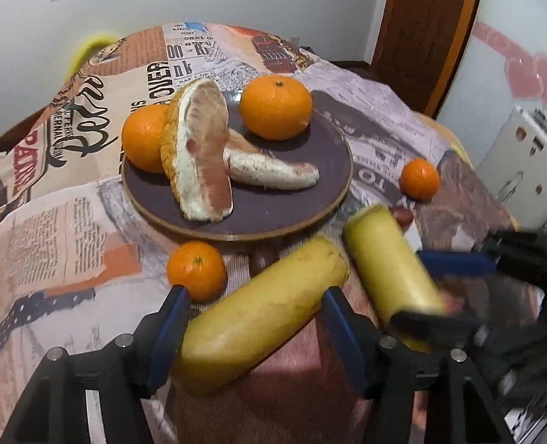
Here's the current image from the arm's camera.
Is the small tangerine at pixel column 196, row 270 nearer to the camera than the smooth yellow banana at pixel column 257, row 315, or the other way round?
The smooth yellow banana is closer.
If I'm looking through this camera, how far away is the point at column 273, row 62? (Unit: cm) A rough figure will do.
That's 39 centimeters.
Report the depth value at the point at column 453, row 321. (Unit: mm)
89 millimeters from the camera.
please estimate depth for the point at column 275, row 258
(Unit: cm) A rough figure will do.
Roughly 16 centimeters from the viewpoint.
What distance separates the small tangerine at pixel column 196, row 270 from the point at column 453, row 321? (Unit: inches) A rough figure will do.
Somewhere around 5 inches.
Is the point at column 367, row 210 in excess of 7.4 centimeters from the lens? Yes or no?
yes
